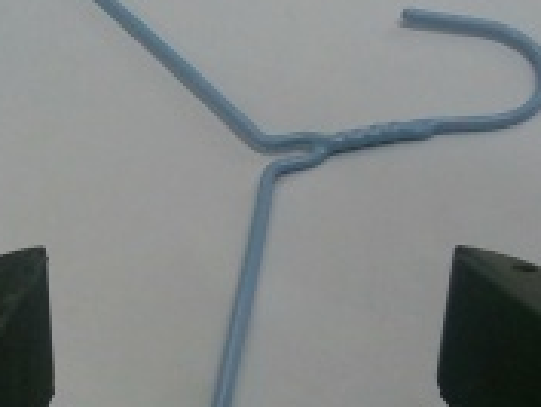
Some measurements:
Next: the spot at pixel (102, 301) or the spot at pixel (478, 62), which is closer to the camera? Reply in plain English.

The spot at pixel (102, 301) is nearer the lens.

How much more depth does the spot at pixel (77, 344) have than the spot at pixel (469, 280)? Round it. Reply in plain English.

by 3 in

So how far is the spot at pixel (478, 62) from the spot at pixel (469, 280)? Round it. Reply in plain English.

Roughly 7 in in a straight line.

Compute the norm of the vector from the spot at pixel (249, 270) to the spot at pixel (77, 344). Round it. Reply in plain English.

Around 2 in, point to point.

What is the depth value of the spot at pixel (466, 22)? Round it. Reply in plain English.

It's about 10 in away.

